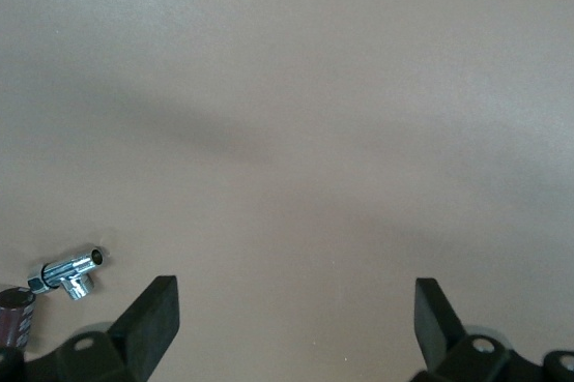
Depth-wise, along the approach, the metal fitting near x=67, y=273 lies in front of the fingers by 174 millimetres.
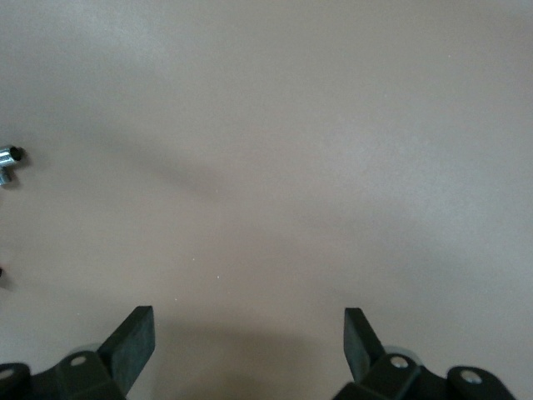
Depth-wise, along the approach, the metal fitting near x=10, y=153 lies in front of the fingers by 168 millimetres.
